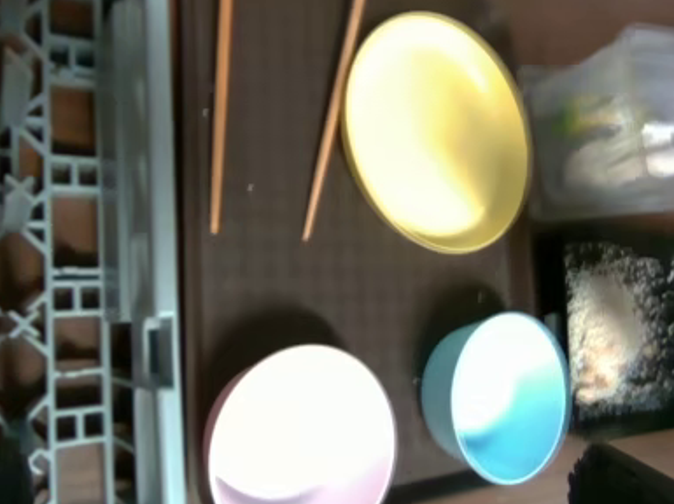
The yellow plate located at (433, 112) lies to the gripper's right.
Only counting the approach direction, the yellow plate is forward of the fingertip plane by 38.6 centimetres.
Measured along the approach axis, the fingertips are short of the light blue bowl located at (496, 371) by 29.5 centimetres.
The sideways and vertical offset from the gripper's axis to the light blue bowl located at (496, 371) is 15.1 centimetres right and 19.7 centimetres down.
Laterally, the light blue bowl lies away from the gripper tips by 15.1 centimetres right.
